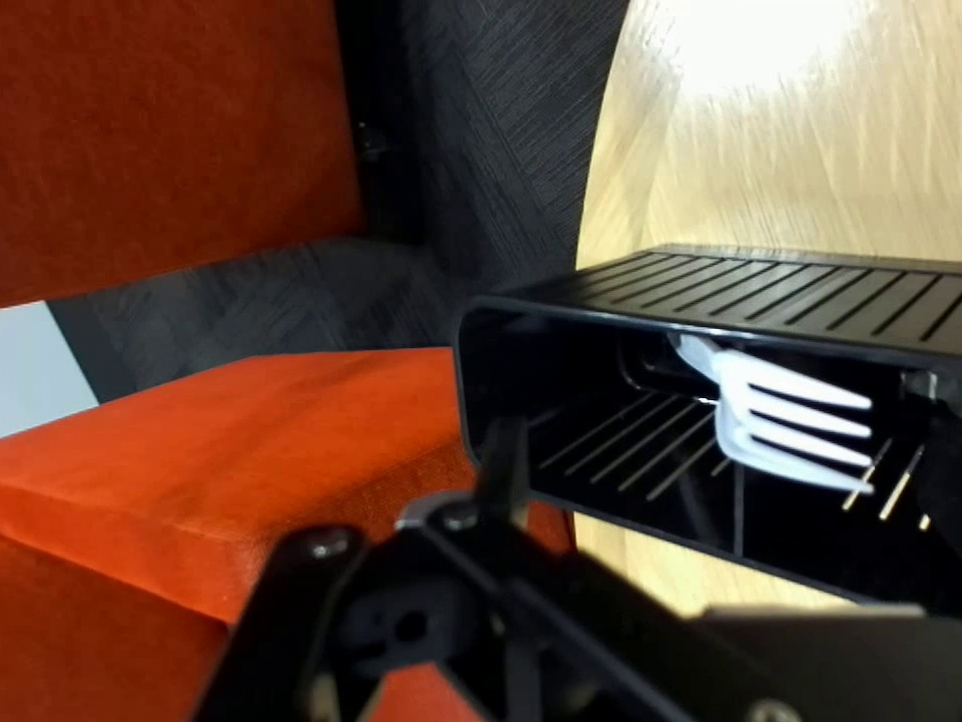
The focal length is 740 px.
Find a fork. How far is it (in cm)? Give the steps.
Pixel: (738, 400)
Endpoints: (756, 468), (792, 370)
Apparent size = √((792 - 756)² + (468 - 370)²) = 104 px
Real size ≈ 2.3 cm
Distance = focal length × real size / apparent size = 740 × 2.3 / 104 = 16.4 cm
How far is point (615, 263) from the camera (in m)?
0.249
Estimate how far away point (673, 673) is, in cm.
7.5
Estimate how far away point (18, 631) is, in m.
0.817
